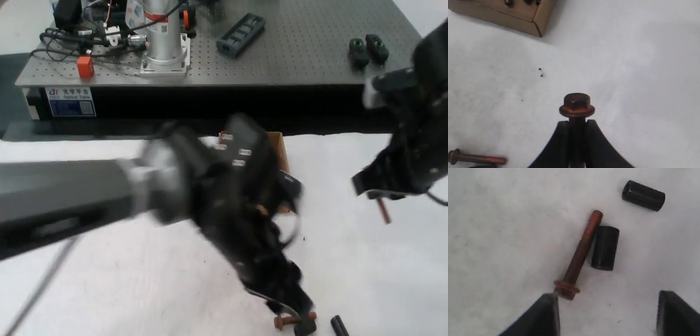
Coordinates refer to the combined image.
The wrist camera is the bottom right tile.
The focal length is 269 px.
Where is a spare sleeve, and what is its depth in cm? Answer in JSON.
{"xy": [643, 196], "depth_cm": 20.5}
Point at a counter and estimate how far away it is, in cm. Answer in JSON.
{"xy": [495, 198], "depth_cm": 18.3}
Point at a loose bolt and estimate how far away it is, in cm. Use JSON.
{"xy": [580, 256], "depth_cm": 19.4}
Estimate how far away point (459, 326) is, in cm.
16.9
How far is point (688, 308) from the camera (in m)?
0.098
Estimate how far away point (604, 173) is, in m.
0.209
